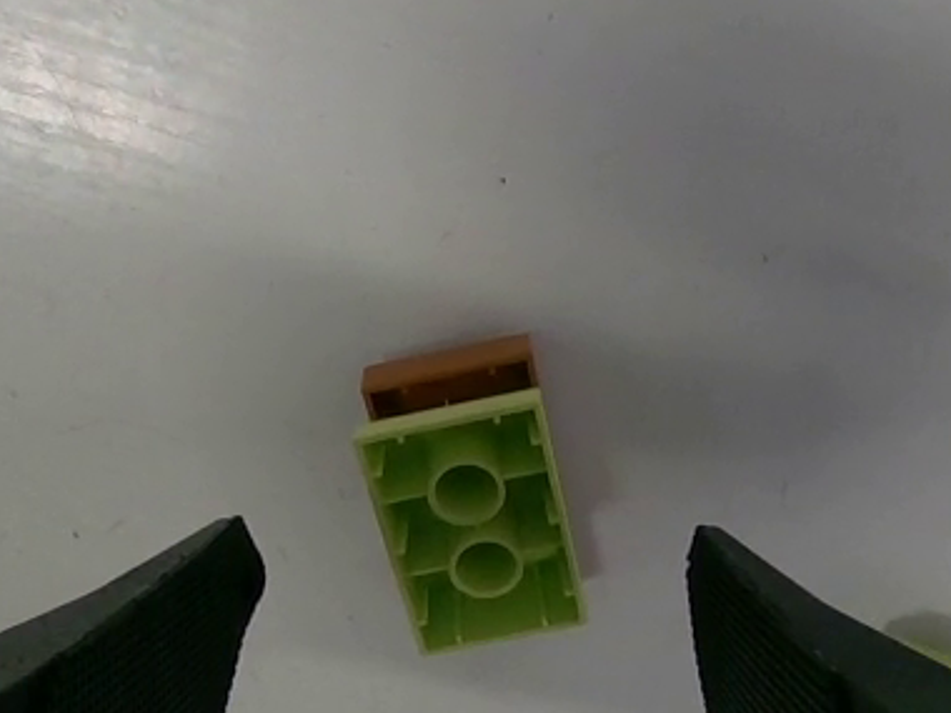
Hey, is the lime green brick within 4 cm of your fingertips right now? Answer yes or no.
yes

